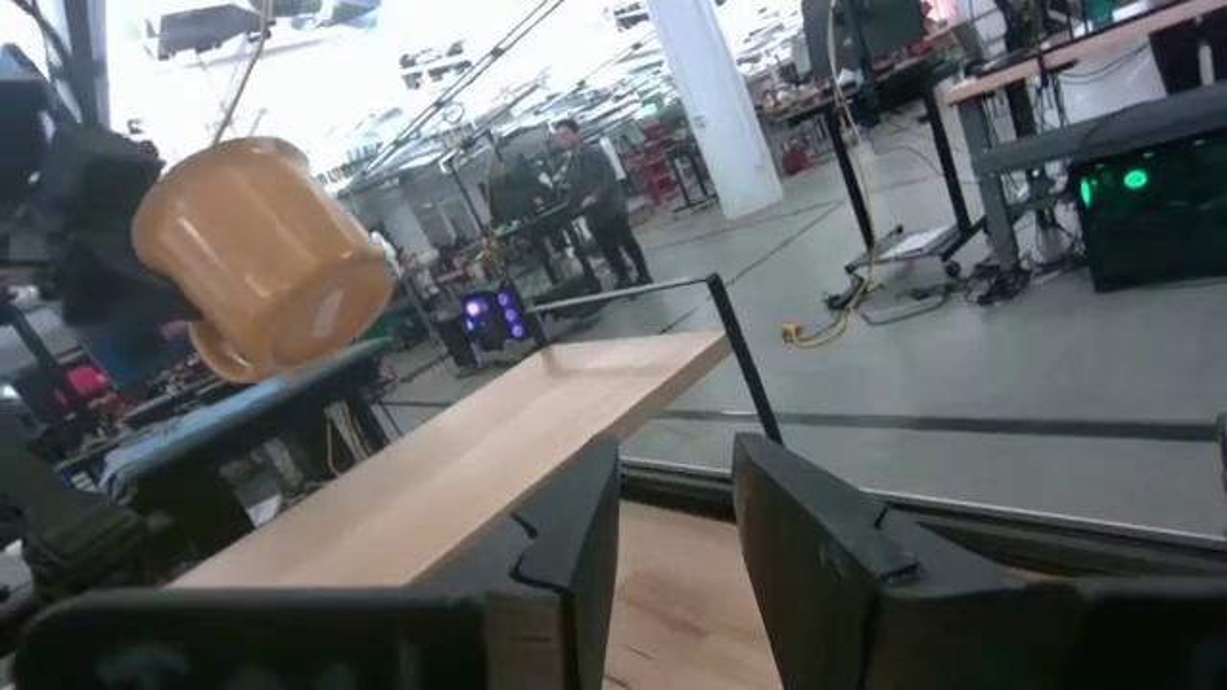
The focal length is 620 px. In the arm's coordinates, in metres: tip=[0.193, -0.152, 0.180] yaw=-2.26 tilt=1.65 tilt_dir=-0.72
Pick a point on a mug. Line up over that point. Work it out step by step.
Mug: pixel (244, 232)
Going straight down, the gripper lands at: (759, 675)
Gap right in the picture ~ -0.196 m
Gap up in the picture ~ 0.246 m
Picture right, in the arm's axes = (cos(yaw), sin(yaw)) = (cos(-2.26), sin(-2.26)) = (-0.636, -0.772)
Picture up, in the arm's axes = (-sin(yaw), cos(yaw)) = (0.772, -0.636)
Move = gap right * picture right + gap up * picture up = -0.196 * (-0.636, -0.772) + 0.246 * (0.772, -0.636) = (0.315, -0.005) m
Target = tip + move = (0.193, -0.152) + (0.315, -0.005) = (0.508, -0.157) m
Distance to move = sqrt(0.315**2 + (-0.005)**2) = 0.315 m
Lined up to begin with (within 0.02 m)? 0.315 >= 0.02, so no
